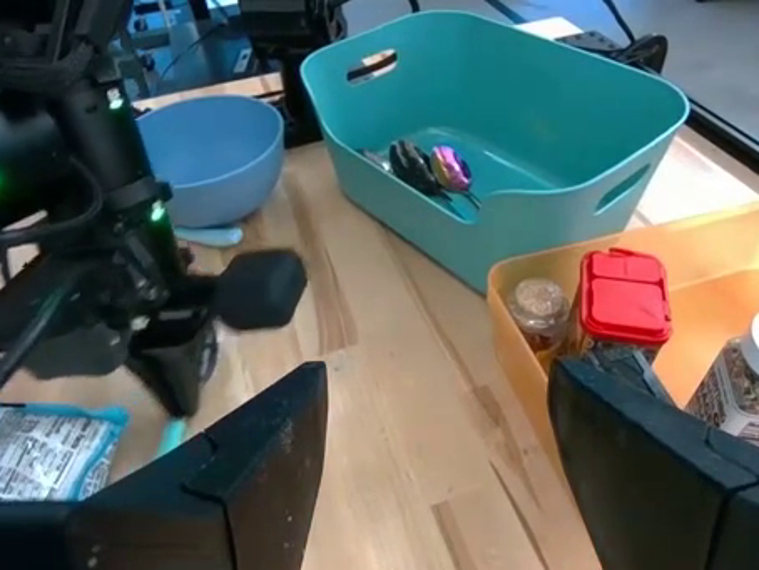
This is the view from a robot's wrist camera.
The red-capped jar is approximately 2 inches in width.
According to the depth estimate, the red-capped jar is 11 inches from the camera.
